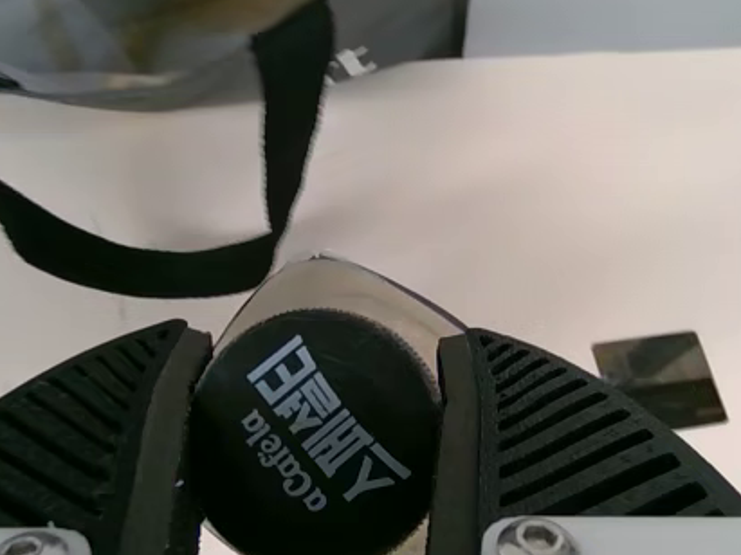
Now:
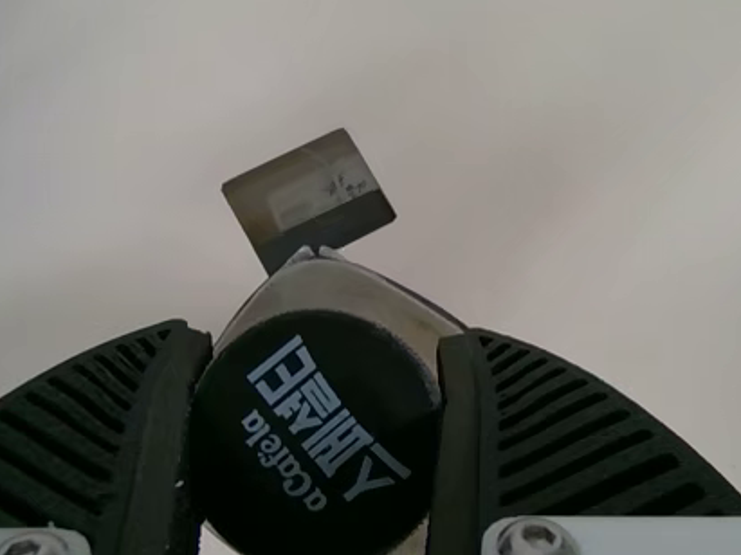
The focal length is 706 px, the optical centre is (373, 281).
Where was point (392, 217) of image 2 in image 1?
[722, 418]
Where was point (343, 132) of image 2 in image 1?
[692, 335]
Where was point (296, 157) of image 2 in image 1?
[652, 342]
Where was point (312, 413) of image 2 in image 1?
moved
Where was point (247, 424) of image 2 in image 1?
moved
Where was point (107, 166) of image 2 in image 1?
[502, 298]
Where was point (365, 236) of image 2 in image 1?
[698, 427]
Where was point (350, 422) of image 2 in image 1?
moved
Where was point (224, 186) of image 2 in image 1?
[592, 346]
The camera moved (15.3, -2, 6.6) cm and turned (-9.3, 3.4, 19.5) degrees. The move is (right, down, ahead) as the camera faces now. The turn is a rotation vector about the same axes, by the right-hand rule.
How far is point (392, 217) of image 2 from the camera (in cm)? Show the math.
Match in image 1: (722, 418)
Lens distortion: small
Corrected for the turn = (722, 418) rotated by (9.3, -3.4, -19.5) degrees = (676, 189)
Parallax in x = 676 - 392 = 284 px
Pixels from centre = 676 - 373 = 303 px
Depth = (focal length · move right - pixels from centre · move ahead) / parallax = (706 · 15.3 - 303 · 6.6) / 284 = (10801.8 - 1999.8) / 284 = 8802 / 284 = 31.0 cm
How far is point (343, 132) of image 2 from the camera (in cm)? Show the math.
Match in image 1: (692, 335)
Lens distortion: small
Corrected for the turn = (692, 335) rotated by (9.3, -3.4, -19.5) degrees = (628, 121)
Parallax in x = 628 - 343 = 285 px
Pixels from centre = 628 - 373 = 255 px
Depth = (focal length · move right - pixels from centre · move ahead) / parallax = (706 · 15.3 - 255 · 6.6) / 285 = (10801.8 - 1683) / 285 = 9118.8 / 285 = 32.0 cm
